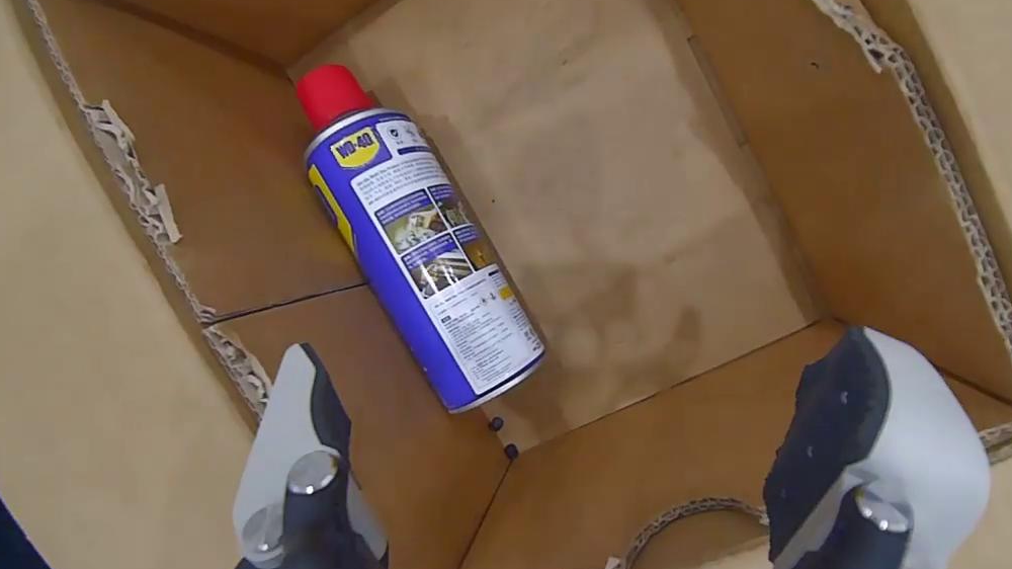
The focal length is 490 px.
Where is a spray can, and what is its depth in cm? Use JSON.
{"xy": [417, 253], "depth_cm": 23.9}
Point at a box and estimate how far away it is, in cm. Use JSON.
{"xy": [852, 60], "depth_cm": 13.3}
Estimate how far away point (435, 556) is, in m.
0.210
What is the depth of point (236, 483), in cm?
16.7
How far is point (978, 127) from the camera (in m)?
0.111
